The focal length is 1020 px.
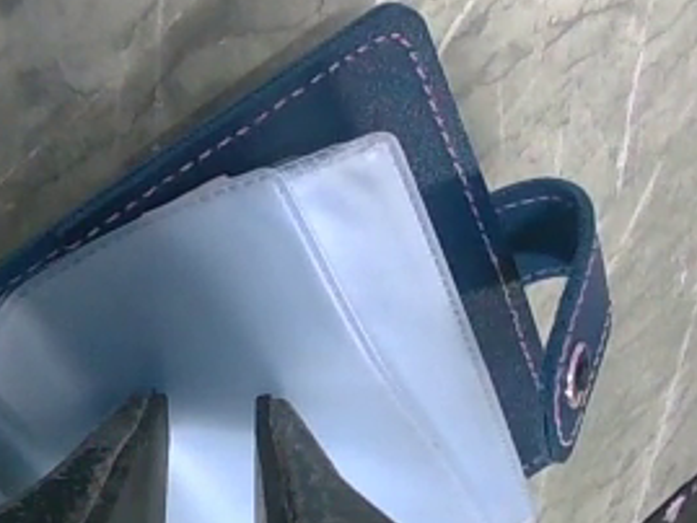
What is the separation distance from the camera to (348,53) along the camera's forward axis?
6.20 inches

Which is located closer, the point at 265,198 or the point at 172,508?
the point at 265,198

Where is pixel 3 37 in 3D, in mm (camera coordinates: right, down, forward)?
(-43, -28, 125)

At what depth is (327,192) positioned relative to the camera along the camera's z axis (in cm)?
14.1

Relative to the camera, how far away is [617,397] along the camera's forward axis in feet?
0.871

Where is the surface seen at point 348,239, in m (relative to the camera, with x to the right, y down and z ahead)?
(0.000, -0.003, 0.145)

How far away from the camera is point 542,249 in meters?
0.188

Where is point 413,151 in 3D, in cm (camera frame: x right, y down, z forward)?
(1.0, -1.8, 17.1)

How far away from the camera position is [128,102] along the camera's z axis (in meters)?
0.140

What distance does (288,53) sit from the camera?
0.157m

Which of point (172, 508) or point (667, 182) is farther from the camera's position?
point (667, 182)

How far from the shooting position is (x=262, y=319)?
5.77 inches

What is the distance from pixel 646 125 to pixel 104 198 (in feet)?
0.442

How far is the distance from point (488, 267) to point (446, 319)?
32 mm

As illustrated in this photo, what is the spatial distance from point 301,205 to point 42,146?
0.036 m

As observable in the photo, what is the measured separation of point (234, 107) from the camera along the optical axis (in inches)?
5.85

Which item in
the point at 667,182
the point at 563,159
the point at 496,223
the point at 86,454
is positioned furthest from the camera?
the point at 667,182

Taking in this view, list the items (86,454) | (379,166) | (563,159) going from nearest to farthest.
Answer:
(86,454)
(379,166)
(563,159)

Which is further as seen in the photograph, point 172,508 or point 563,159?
point 563,159

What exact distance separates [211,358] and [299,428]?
2.1 cm

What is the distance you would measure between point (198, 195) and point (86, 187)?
0.016m

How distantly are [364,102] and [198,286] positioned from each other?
0.042 meters

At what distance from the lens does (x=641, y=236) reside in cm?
24.4
